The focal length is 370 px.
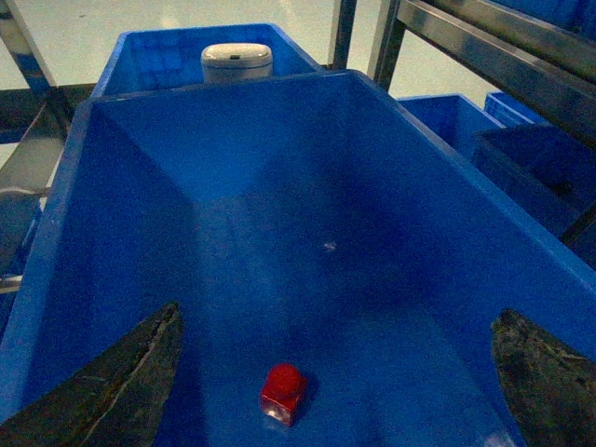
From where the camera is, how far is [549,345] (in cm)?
8.2

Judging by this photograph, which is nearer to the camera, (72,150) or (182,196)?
(72,150)

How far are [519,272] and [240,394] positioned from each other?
0.866ft

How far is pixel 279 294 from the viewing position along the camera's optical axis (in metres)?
0.436

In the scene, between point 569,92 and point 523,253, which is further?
point 569,92

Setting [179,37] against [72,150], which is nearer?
[72,150]

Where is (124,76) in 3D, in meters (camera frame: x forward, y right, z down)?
(0.657, -0.323, -0.275)

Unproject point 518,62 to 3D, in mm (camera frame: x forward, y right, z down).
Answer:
(533, 310, -244)

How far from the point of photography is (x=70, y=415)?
0.061 metres

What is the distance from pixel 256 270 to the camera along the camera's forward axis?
1.523 feet

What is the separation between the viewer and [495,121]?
118.6 centimetres

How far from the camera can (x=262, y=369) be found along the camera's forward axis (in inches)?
14.43

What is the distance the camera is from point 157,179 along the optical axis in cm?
50.9

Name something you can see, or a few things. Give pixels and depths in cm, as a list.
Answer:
- pale round container (237, 62): 68.1 cm
- red block (281, 392): 30.1 cm

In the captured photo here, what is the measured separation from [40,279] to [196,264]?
0.244 m

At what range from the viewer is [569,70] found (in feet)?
1.630

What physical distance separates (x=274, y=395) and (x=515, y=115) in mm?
1263

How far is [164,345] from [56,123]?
900 millimetres
